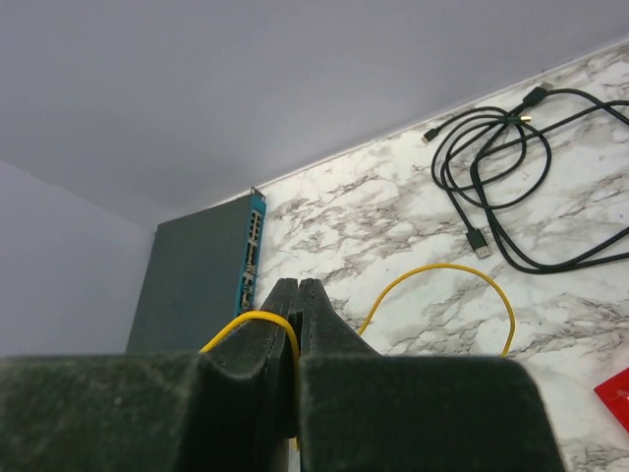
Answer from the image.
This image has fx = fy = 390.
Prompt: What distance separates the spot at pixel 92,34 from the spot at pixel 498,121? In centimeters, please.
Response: I get 58.9 cm.

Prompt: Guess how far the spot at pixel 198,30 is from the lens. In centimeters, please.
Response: Approximately 52.8 cm.

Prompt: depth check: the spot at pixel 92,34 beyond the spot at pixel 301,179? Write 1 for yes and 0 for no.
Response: 0

